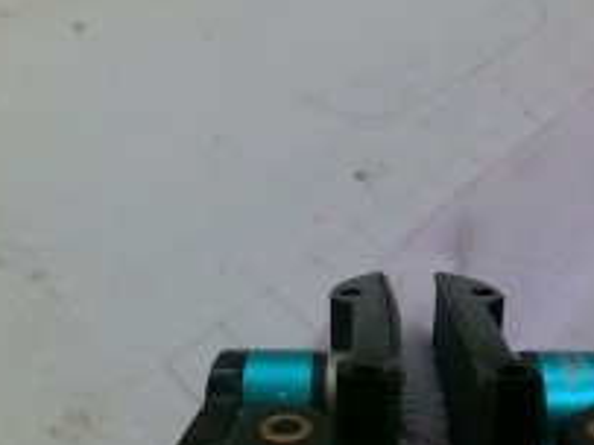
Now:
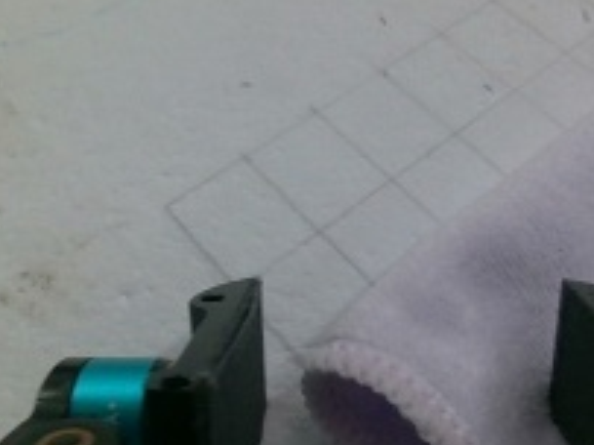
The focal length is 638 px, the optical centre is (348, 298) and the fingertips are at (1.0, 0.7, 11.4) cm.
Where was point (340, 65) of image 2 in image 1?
[288, 255]
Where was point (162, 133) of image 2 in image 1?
[162, 309]
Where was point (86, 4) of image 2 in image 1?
[108, 215]
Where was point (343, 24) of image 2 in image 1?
[290, 224]
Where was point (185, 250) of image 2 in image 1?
[178, 393]
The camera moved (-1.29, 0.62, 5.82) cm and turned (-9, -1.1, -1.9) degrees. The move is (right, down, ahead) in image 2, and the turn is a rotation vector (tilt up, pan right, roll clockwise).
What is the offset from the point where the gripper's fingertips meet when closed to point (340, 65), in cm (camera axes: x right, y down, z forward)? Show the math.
Match in image 1: (288, 255)
Lens distortion: small
With the camera's turn undone = (288, 255) rotated by (9, 1.1, 1.9) degrees = (302, 151)
Parallax in y = 151 - 65 = 86 px
Pixels from centre = 151 - 298 = -147 px
Depth = (focal length * move down - pixels from centre * move ahead) / parallax = (638 * 0.62 - (-147) * 5.82) / 86 = (395.56 - (-855.54)) / 86 = 1251.1 / 86 = 14.5 cm
Right of the camera = (x - centre x) * depth / focal length = (340 - 348) * 14.5 / 638 = -0.2 cm
Down from the camera = (y - centre y) * depth / focal length = (65 - 298) * 14.5 / 638 = -5.3 cm
Offset = (right, down, depth) - fingertips = (-0.2, -5.3, 14.5) - (1.0, 0.7, 11.4) = (-1.2, -6.0, 3.1) cm
Between the fingers? no
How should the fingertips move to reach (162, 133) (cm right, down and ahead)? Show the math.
Match in image 1: (162, 309)
Lens distortion: small
With the camera's turn undone = (162, 309) rotated by (9, 1.1, 1.9) degrees = (175, 202)
Parallax in y = 202 - 133 = 69 px
Pixels from centre = 202 - 298 = -96 px
Depth = (focal length * move down - pixels from centre * move ahead) / parallax = (638 * 0.62 - (-96) * 5.82) / 69 = (395.56 - (-558.72)) / 69 = 954.28 / 69 = 13.8 cm
Right of the camera = (x - centre x) * depth / focal length = (162 - 348) * 13.8 / 638 = -4.0 cm
Down from the camera = (y - centre y) * depth / focal length = (133 - 298) * 13.8 / 638 = -3.6 cm
Offset = (right, down, depth) - fingertips = (-4.0, -3.6, 13.8) - (1.0, 0.7, 11.4) = (-5.0, -4.3, 2.4) cm
Between the fingers? no
